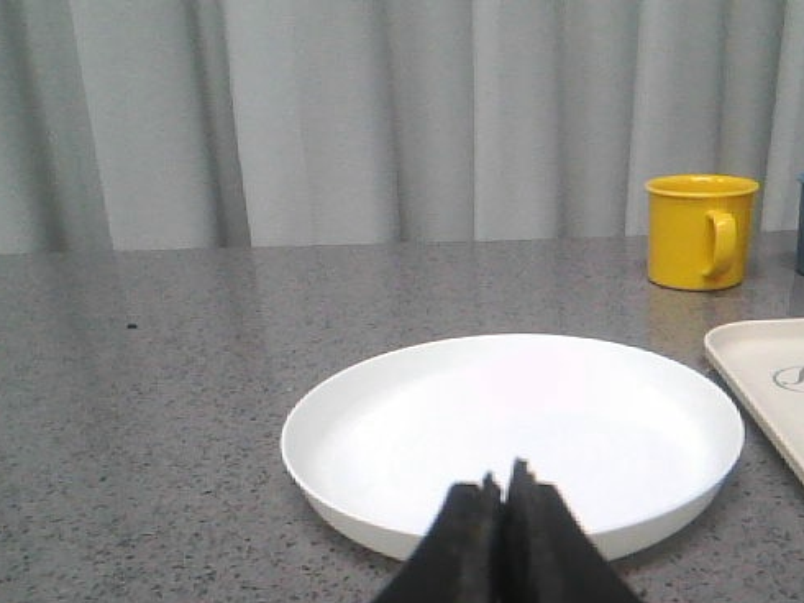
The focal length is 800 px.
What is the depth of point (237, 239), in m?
0.729
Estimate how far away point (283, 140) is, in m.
0.683
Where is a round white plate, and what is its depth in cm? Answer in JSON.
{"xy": [514, 431], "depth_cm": 35.9}
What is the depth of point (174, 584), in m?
0.264
